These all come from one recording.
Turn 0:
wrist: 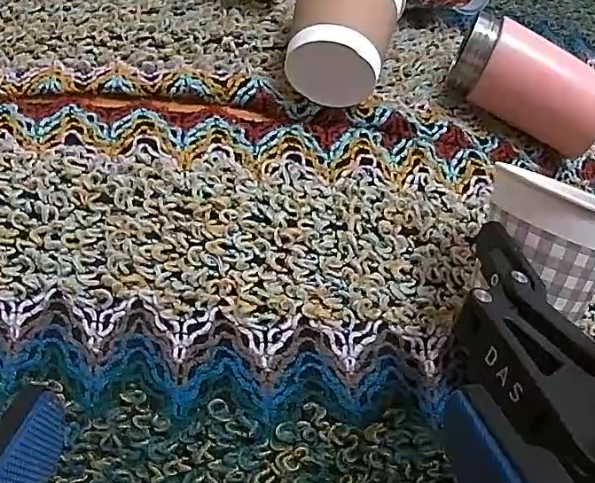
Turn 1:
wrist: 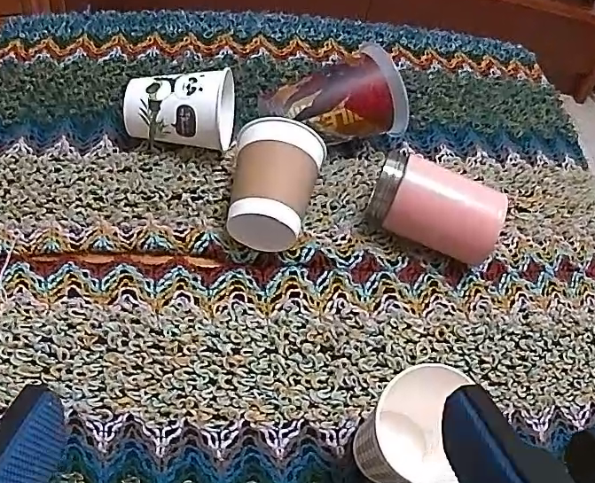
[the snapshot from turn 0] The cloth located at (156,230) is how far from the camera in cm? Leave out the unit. 27
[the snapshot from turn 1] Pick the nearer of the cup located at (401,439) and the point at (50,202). cup located at (401,439)
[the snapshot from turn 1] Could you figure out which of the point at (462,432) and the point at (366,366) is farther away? point at (366,366)
